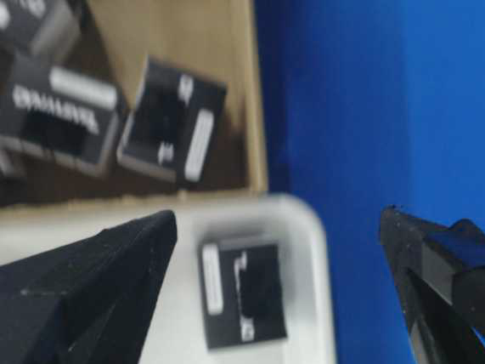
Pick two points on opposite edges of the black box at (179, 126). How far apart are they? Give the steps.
Physical size: about 4.5 cm
Edge pixels: (134, 111), (210, 137)
Apparent size = sqrt((210 - 134)^2 + (137 - 111)^2) = 80 px
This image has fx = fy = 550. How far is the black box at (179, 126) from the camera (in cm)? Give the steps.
Depth = focal length * physical size / apparent size = 550 * 4.5 / 80 = 30.9 cm
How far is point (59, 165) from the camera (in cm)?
34.6
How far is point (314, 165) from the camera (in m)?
0.382
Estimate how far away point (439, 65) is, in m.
0.399
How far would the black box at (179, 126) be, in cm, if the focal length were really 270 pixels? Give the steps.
Depth = focal length * physical size / apparent size = 270 * 4.5 / 80 = 15.2 cm
